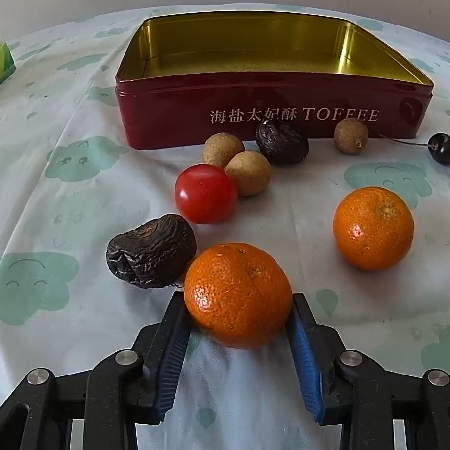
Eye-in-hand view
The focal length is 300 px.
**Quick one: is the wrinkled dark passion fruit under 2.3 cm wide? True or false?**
False

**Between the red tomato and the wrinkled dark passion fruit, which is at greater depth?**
The red tomato

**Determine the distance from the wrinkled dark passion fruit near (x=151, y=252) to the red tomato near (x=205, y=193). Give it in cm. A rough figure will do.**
4 cm

